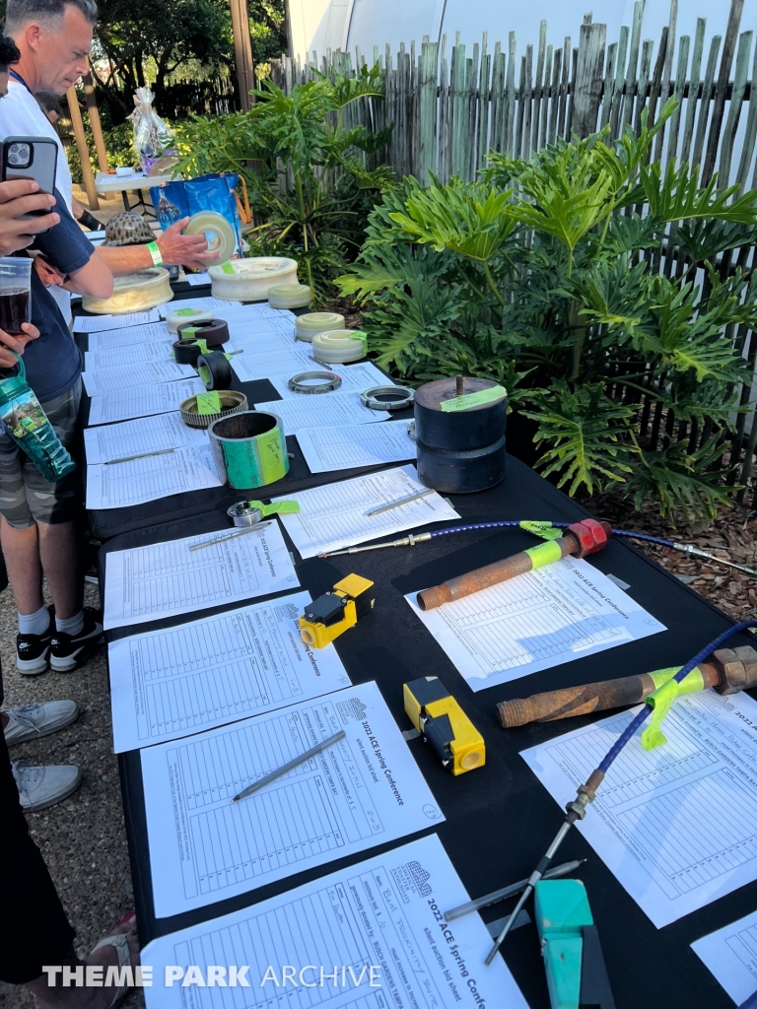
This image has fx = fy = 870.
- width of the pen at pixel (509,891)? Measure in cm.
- Around 1.0 cm
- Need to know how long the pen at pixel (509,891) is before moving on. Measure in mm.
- Around 133 mm
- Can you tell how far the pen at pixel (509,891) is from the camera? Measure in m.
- Around 0.767 m
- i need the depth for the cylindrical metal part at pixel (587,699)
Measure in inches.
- Around 36.1 in
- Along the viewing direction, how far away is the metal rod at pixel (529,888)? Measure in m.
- Around 0.759 m
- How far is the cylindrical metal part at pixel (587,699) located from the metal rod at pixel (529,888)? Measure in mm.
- Around 223 mm
